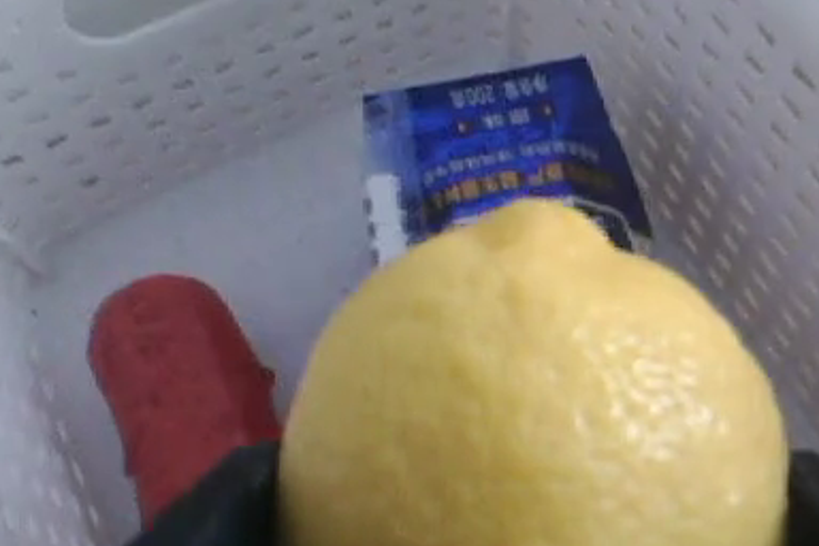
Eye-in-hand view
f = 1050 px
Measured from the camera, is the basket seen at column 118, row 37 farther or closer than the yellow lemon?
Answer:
farther
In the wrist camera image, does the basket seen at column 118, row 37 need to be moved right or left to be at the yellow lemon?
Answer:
right
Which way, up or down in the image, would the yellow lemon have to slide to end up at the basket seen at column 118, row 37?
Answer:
up
